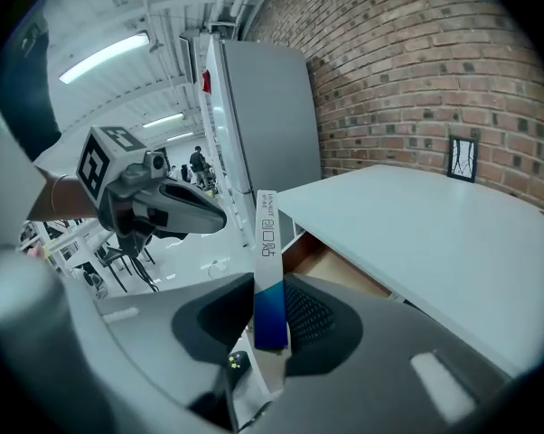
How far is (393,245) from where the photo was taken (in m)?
0.131

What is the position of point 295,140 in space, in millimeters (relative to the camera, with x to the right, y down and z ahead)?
(133, -439, 707)

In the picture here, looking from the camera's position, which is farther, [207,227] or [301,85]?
[301,85]

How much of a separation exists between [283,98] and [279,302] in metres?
0.860

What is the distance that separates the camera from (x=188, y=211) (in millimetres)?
129

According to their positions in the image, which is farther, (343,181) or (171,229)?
(343,181)

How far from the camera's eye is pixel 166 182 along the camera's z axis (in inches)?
5.88

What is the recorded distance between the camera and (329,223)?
0.681ft

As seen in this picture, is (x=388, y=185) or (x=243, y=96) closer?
(x=388, y=185)

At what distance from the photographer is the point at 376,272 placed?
0.116 meters

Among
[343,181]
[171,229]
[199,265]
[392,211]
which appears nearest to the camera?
[171,229]

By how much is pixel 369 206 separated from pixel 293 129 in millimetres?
655

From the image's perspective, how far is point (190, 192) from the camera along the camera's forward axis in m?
0.169

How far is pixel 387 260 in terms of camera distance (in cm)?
11.9

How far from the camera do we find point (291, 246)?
42.1 cm

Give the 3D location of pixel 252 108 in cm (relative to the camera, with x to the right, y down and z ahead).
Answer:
(-9.4, -53.0, 55.1)

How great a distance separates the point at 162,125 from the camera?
281.1 centimetres

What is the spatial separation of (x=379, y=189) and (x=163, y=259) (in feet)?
6.743

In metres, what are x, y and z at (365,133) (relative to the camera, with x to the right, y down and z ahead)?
(0.480, -0.422, 0.543)

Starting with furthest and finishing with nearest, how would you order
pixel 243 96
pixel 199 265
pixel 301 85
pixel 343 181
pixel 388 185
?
pixel 199 265 → pixel 301 85 → pixel 243 96 → pixel 343 181 → pixel 388 185

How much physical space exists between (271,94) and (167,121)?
434.4 centimetres

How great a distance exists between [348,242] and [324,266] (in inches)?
11.04

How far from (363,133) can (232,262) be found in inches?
55.00
